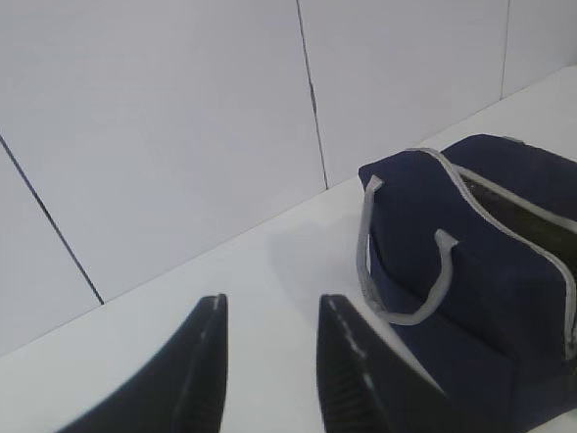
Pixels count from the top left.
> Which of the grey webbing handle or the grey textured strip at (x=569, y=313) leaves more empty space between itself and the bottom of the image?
the grey webbing handle
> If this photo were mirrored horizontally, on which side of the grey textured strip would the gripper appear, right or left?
right
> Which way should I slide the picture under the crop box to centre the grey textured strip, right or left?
left
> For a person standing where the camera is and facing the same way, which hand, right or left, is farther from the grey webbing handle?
left
